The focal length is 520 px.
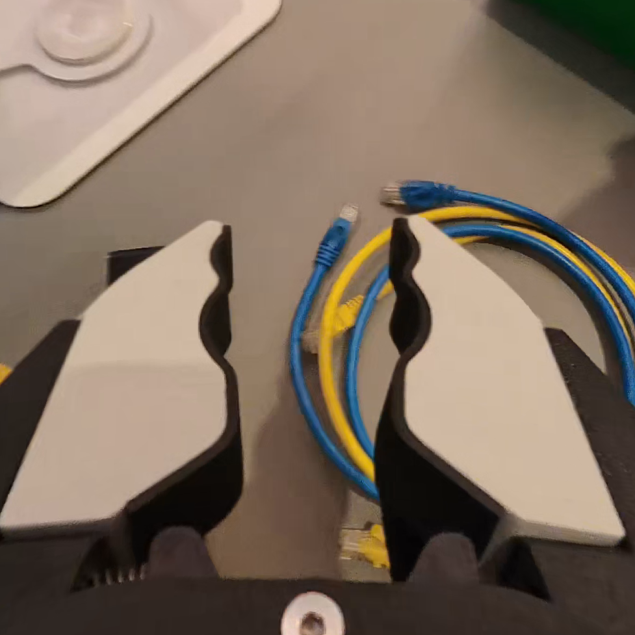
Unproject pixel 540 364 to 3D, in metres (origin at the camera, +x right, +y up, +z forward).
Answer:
(0.036, -0.007, 0.086)

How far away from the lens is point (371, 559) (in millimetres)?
246

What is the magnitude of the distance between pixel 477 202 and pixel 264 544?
0.666 feet

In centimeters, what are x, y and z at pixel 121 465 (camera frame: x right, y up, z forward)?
(-2.5, -1.8, 7.1)

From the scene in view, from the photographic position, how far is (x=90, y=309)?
0.312 ft

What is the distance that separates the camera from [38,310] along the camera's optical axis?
0.965 feet

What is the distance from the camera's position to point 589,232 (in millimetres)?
282

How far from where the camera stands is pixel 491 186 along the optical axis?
0.292 m

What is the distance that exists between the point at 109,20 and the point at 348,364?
27.1 cm

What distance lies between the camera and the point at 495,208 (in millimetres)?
279

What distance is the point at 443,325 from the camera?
0.093 m

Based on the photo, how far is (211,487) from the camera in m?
0.074

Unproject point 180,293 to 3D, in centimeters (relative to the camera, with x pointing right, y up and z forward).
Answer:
(-2.6, 0.5, 9.9)

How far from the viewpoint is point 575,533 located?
0.065 metres

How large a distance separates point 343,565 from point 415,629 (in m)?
0.221
